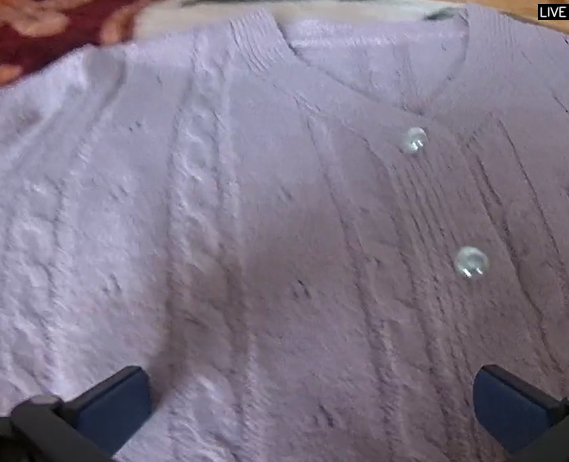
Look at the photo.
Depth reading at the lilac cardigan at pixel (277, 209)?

20.8 cm

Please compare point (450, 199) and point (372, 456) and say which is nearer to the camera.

point (372, 456)

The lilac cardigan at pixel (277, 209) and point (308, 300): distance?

4.6 cm

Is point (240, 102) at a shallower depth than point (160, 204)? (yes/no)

no

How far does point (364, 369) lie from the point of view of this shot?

16.0 cm

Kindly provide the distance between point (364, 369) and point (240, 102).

16.1 cm

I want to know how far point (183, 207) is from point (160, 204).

1.0 cm

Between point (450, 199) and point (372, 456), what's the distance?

11.0 cm

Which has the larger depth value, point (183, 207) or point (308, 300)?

point (183, 207)

